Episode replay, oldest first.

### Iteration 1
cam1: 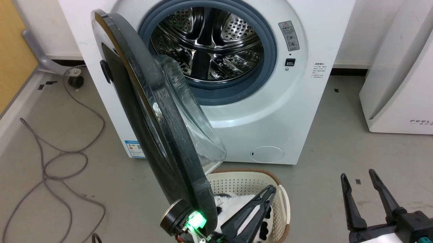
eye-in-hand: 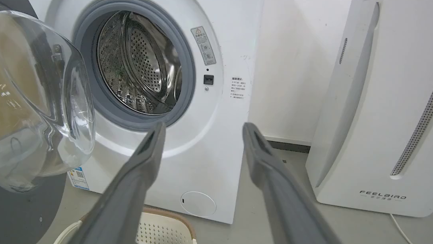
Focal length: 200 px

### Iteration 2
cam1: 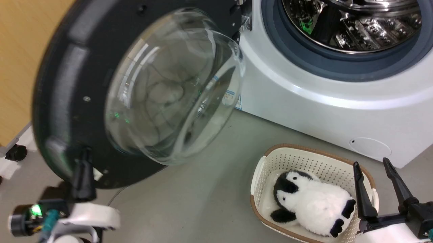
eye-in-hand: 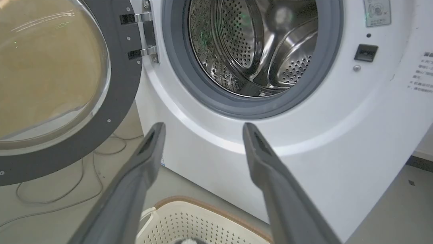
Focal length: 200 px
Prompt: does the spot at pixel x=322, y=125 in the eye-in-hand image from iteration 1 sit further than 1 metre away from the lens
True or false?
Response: false

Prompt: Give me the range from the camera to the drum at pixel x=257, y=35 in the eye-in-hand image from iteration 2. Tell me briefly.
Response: Roughly 0.693 metres from the viewpoint.

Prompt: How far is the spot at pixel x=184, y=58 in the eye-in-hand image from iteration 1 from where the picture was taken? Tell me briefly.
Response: Maybe 0.425 metres.

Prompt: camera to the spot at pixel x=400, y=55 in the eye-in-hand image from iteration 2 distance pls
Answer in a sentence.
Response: I'd say 0.243 metres.

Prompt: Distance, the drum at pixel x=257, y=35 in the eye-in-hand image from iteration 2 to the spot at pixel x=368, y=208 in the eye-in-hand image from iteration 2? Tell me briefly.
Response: About 0.578 metres, straight-line.

